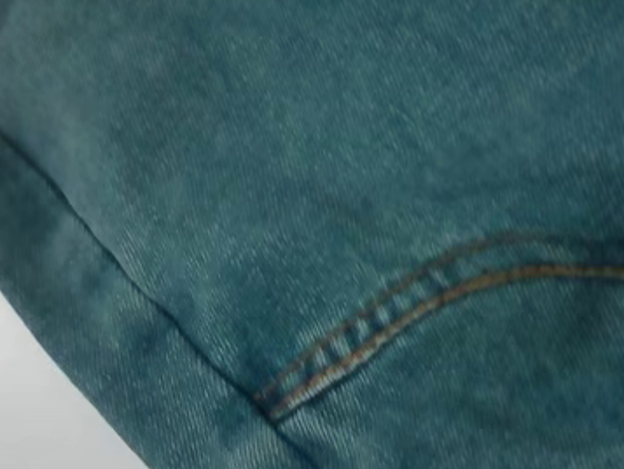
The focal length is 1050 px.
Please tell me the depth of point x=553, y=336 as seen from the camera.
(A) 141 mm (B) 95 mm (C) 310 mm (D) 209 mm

(D)

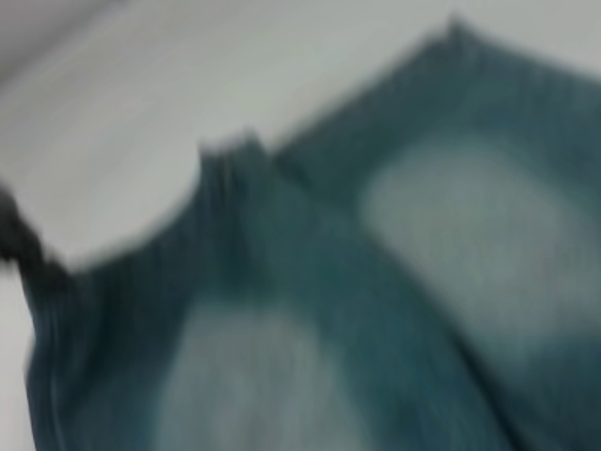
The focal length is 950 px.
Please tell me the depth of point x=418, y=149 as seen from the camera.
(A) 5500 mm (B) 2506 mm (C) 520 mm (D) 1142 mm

(C)

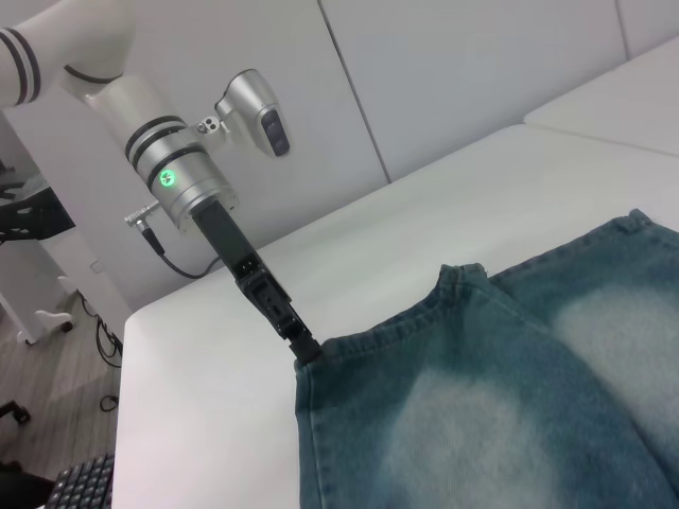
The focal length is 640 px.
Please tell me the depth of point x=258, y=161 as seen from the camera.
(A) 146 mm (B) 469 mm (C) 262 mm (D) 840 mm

(D)

